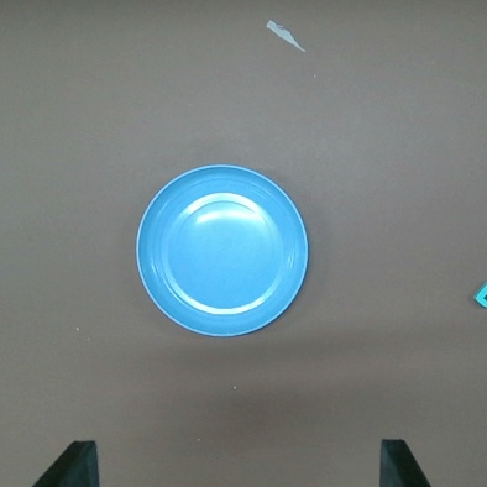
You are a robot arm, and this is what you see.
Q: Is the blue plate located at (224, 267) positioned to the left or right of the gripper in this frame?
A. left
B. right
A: A
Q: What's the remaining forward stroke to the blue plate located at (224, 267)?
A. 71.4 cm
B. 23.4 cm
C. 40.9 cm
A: C
